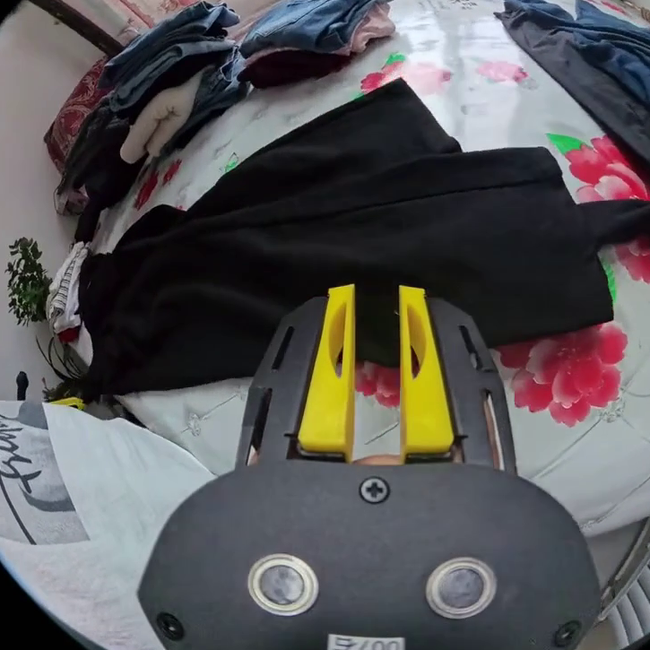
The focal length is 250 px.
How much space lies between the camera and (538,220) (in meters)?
0.171

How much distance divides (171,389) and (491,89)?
719 millimetres

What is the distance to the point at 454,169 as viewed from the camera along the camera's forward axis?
0.215 metres

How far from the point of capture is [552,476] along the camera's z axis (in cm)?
15.7

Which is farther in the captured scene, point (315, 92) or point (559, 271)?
point (315, 92)

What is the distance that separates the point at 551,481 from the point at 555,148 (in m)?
0.390

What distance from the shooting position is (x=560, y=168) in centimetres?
17.1

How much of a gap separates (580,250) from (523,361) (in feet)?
0.411

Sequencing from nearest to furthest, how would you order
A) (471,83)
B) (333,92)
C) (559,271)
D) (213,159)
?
(559,271)
(471,83)
(333,92)
(213,159)

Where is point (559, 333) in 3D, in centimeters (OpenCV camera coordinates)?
(22.2, 1.6, 17.3)

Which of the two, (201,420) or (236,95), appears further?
(236,95)

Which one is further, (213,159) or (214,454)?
(213,159)

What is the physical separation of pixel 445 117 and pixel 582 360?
13.96 inches

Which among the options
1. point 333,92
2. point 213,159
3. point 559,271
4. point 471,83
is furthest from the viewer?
point 213,159

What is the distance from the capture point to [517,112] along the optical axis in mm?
194

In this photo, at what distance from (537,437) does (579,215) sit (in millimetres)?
230

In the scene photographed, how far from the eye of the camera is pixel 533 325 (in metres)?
0.179

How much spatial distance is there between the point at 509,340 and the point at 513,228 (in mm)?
109

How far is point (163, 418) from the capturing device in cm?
40.2

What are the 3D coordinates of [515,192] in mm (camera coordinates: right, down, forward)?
(195, -135, 185)

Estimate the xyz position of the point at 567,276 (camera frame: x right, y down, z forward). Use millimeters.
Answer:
(223, -39, 159)

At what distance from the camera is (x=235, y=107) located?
1.629 feet

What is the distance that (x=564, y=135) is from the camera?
0.534ft
